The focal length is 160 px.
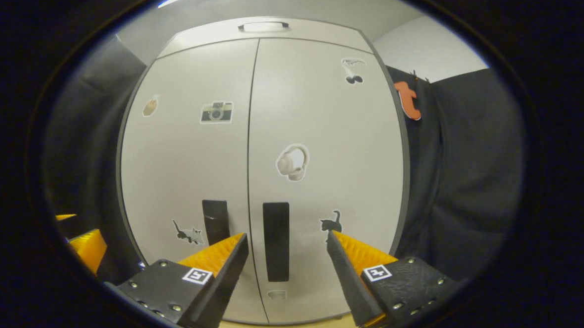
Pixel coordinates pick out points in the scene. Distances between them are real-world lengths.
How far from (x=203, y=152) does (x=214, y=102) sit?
0.249 feet

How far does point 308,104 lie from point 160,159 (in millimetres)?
213

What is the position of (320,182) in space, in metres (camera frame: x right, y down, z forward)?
(0.035, 0.025, 0.195)

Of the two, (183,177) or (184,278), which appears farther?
(183,177)

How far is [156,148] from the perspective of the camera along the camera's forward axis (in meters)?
0.17

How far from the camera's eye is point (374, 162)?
0.21 meters

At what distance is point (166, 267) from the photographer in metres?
0.06

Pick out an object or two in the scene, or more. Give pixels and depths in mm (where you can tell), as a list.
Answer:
- handle [275, 241]
- shoe cabinet [265, 135]: 190 mm

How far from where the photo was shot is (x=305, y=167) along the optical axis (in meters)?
0.19

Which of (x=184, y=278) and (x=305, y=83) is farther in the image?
(x=305, y=83)

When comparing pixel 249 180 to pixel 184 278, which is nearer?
pixel 184 278

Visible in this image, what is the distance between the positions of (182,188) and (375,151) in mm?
266

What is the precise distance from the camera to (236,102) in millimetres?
188

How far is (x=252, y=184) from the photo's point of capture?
0.598ft

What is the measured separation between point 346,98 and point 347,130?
0.06 m

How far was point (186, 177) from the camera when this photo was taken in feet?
0.56

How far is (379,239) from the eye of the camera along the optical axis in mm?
206

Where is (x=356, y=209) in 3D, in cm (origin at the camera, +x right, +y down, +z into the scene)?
(8.8, 6.7, 20.1)
